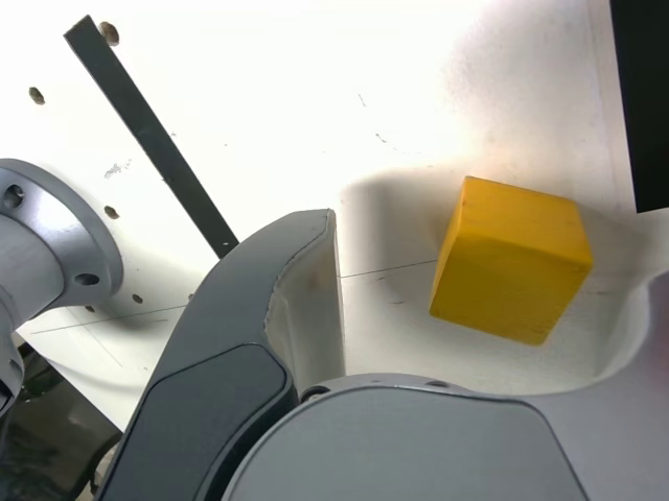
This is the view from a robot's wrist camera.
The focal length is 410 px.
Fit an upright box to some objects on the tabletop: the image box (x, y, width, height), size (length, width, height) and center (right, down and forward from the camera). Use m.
1. yellow cube: [430, 177, 163, 167]; [0.040, 0.035, 0.046]; [0.059, 0.000, 0.144] m

